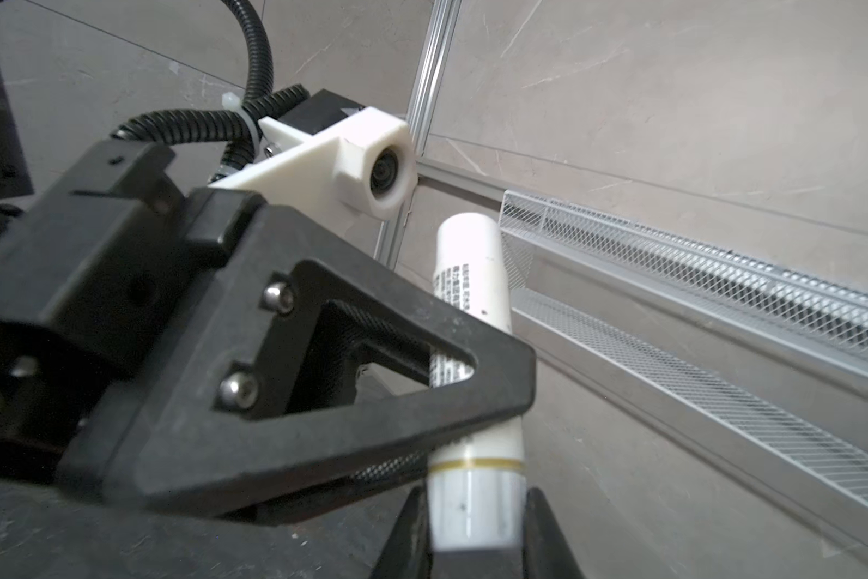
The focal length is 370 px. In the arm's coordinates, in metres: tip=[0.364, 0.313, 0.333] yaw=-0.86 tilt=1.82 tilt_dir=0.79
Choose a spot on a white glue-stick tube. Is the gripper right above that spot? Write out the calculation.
White glue-stick tube: pixel (475, 470)
Spot straight below the gripper: (476, 504)
Offset right in the image ~ -0.005 m
Offset up in the image ~ -0.009 m, after correcting for the viewing angle (in raw pixels, the point is above the landing spot)
Image right, in the arm's axes = (cos(yaw), sin(yaw)) = (cos(-0.86), sin(-0.86)) = (0.652, -0.758)
Image up, in the arm's axes = (-sin(yaw), cos(yaw)) = (0.758, 0.652)
Move = offset right * image right + offset up * image up = -0.005 * (0.652, -0.758) + (-0.009) * (0.758, 0.652) = (-0.010, -0.002) m
Target = tip + move = (0.364, 0.313) + (-0.010, -0.002) = (0.354, 0.311) m
Length of the move = sqrt((-0.010)**2 + (-0.002)**2) = 0.010 m
Lined up (within 0.02 m)? 0.010 < 0.02, so yes
